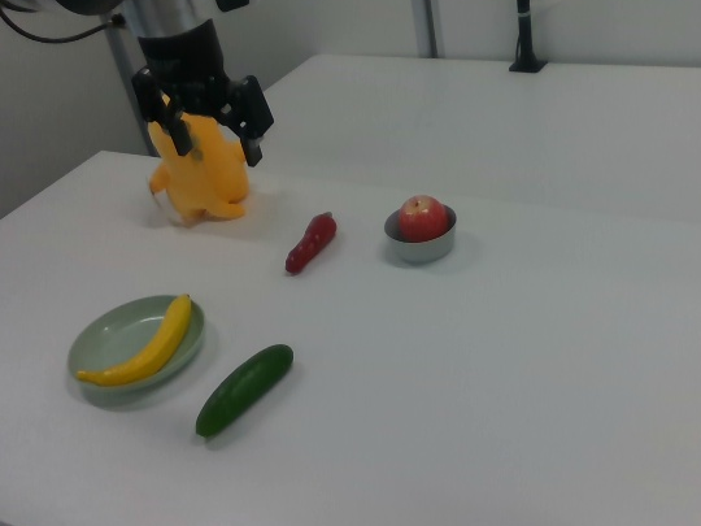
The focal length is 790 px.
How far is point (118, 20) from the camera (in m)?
0.757
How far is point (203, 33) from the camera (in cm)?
77.2
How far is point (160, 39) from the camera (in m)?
0.780
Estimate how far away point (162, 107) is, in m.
0.882
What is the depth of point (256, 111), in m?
0.816
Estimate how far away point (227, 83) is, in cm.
81.2
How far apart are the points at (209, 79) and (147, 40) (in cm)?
7.0
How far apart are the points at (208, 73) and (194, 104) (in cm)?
5.5
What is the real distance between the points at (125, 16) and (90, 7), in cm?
10.1
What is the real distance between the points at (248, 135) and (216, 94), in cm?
5.5
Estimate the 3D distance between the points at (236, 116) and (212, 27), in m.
0.095
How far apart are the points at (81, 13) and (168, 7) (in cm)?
9.7
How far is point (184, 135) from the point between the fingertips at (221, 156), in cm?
4.8
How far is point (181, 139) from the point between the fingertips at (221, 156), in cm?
4.9
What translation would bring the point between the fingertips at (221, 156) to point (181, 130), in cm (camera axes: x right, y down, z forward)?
-4.4, -2.9, -0.5
